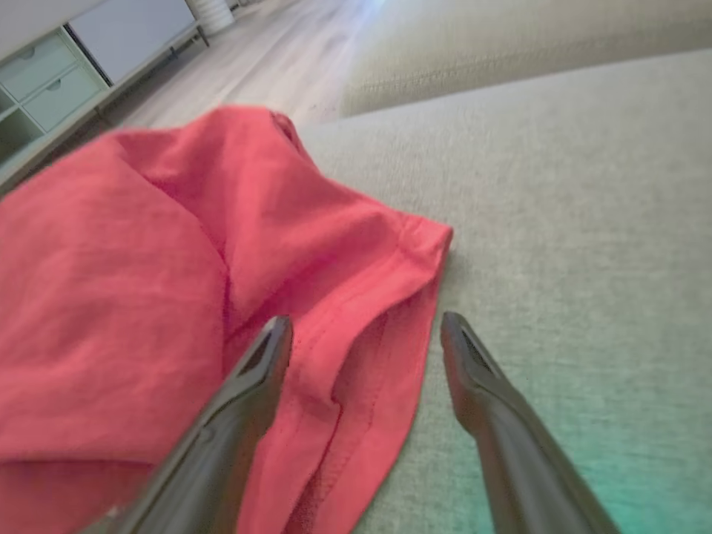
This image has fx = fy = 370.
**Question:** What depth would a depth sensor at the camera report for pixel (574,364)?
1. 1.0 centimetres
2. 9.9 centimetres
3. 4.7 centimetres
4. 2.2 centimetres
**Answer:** 2

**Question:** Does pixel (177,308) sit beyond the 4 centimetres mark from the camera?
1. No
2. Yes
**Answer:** 2

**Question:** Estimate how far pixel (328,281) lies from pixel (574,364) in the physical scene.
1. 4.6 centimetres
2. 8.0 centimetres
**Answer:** 2

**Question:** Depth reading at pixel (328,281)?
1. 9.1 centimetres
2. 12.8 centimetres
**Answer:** 2

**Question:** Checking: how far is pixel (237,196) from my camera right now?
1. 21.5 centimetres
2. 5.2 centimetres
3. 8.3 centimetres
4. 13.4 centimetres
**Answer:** 4

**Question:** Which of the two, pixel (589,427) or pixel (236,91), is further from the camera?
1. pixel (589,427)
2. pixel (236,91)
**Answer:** 2

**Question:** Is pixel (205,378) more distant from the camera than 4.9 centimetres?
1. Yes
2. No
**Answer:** 1

